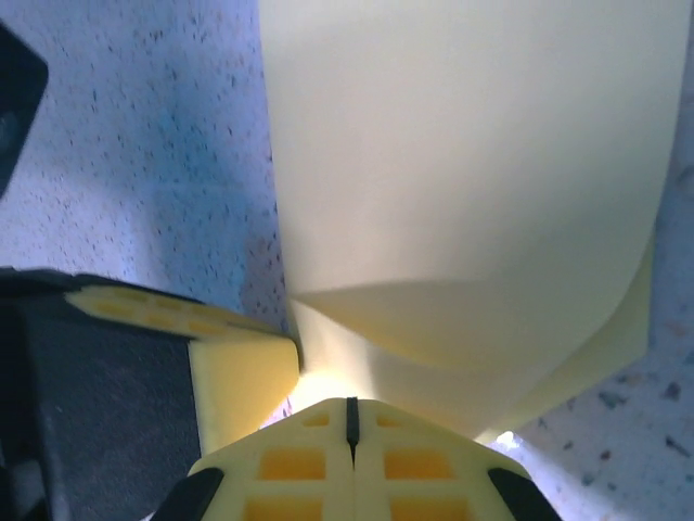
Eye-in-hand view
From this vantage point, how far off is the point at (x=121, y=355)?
9.3 cm
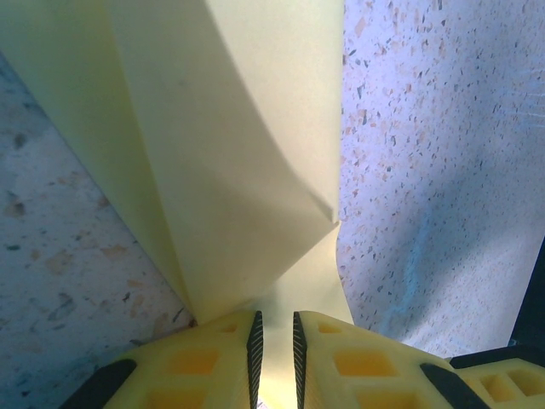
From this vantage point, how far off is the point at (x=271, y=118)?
7.8 cm
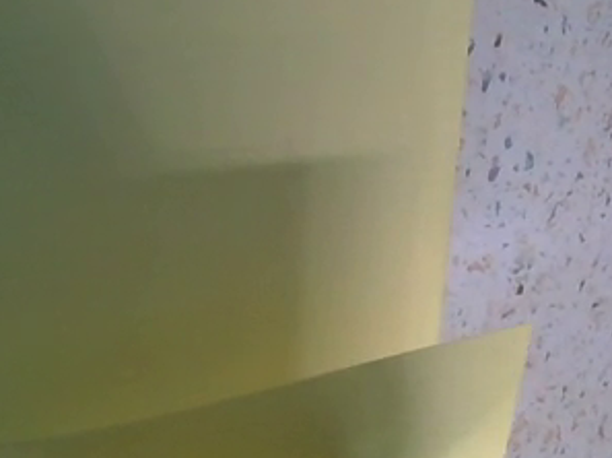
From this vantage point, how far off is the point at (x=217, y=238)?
10.7 cm
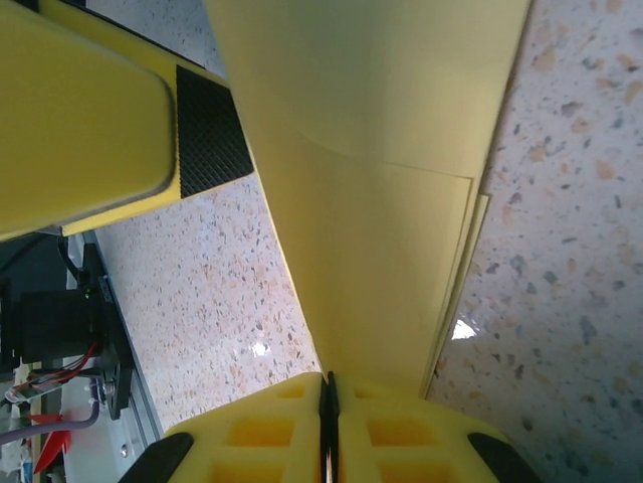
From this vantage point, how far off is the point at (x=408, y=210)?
8.9 cm
